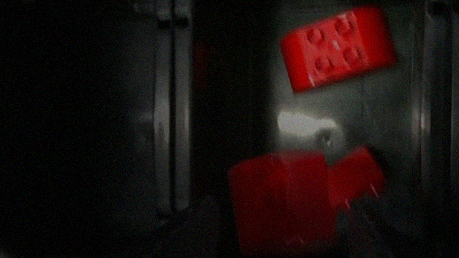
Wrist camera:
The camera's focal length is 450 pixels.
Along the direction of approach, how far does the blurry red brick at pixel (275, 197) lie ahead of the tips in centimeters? 5 cm.
